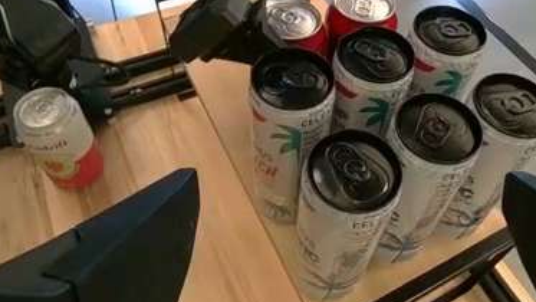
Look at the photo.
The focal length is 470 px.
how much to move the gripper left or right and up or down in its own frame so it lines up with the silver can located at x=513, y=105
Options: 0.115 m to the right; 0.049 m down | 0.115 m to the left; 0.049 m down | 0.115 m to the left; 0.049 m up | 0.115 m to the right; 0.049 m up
0.115 m to the right; 0.049 m down
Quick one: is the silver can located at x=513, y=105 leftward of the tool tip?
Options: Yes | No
No
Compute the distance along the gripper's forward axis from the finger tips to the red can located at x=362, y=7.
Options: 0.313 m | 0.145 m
0.313 m
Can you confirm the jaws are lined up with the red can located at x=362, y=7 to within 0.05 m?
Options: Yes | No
Yes
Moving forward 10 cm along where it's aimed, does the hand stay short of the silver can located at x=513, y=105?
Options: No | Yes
Yes
